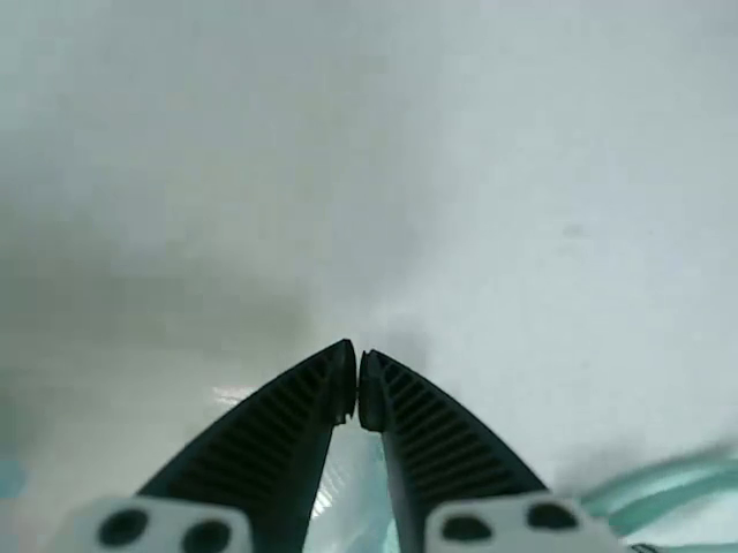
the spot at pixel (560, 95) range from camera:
17.5 centimetres
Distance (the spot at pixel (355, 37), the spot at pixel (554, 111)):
7.0 centimetres
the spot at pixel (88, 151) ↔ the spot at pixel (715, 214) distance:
21.7 centimetres
